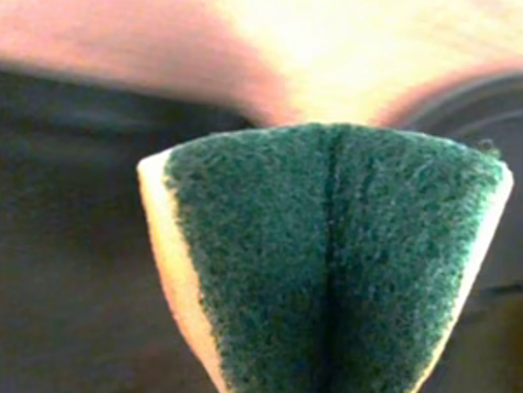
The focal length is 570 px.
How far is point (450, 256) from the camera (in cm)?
8.1
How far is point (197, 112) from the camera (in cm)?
22.8
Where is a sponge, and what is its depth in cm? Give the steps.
Location: (322, 223)
Opposite edges: (150, 228), (438, 354)
Span in the image = sqrt((438 - 150)^2 + (354 - 228)^2) = 314 px
Actual span: about 4.7 cm
Depth = focal length * actual span / span in the image = 570 * 4.7 / 314 = 8.5 cm
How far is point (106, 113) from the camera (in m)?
0.228
